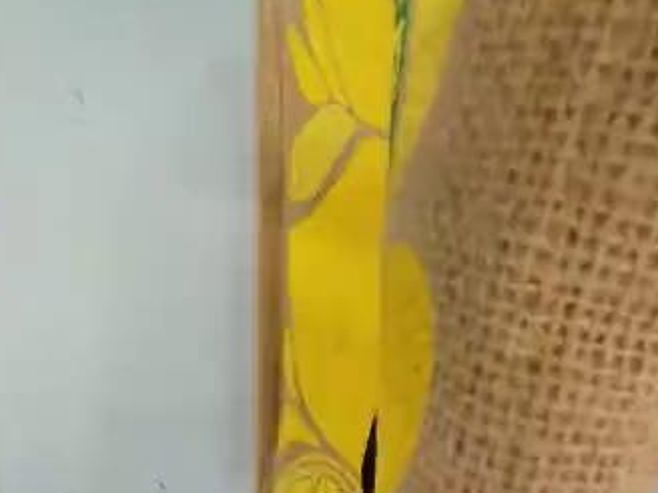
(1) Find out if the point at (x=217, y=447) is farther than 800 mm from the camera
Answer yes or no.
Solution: No.
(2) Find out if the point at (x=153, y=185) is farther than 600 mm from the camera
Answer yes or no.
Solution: No.
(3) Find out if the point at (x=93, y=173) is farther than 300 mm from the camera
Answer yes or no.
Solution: Yes.
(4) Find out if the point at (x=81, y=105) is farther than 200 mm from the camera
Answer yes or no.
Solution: Yes.
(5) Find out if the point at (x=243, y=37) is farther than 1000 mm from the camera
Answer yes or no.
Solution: No.
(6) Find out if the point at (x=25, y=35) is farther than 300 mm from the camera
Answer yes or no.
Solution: Yes.
